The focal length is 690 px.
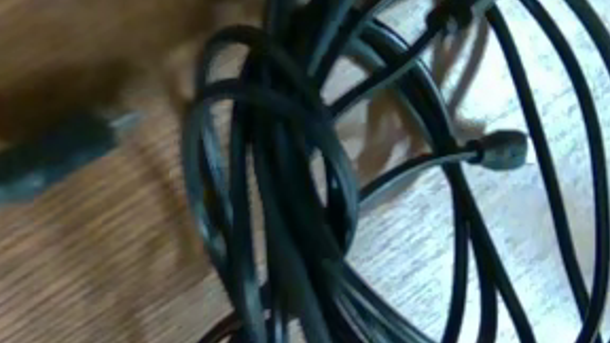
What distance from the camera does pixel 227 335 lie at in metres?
0.170

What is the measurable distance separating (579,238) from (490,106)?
0.065m

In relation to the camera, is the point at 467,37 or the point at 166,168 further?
the point at 467,37

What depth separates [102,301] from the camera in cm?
15.3

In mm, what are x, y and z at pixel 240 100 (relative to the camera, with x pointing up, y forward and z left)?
(14, 143, 13)

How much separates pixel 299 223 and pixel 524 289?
110mm

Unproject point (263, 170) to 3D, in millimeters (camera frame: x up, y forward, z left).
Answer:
(0, 143, 9)

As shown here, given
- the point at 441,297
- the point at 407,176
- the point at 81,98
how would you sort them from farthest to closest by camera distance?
1. the point at 441,297
2. the point at 407,176
3. the point at 81,98

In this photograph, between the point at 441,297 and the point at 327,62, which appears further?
the point at 441,297

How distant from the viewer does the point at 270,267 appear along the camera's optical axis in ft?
0.470

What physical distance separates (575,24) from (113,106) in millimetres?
133

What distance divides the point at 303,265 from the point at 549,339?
131mm

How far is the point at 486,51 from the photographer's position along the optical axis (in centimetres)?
18.7

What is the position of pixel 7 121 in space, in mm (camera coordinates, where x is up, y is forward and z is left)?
(10, 135, 58)

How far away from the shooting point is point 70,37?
5.36 inches

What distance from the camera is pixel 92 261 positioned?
0.491ft

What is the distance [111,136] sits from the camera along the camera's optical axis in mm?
140

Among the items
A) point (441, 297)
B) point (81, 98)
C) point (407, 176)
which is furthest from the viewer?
point (441, 297)

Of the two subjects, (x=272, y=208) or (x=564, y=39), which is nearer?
(x=272, y=208)

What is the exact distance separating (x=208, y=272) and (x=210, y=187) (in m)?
0.026

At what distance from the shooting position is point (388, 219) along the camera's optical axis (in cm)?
18.5

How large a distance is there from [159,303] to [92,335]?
0.017 meters

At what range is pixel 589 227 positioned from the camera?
226mm
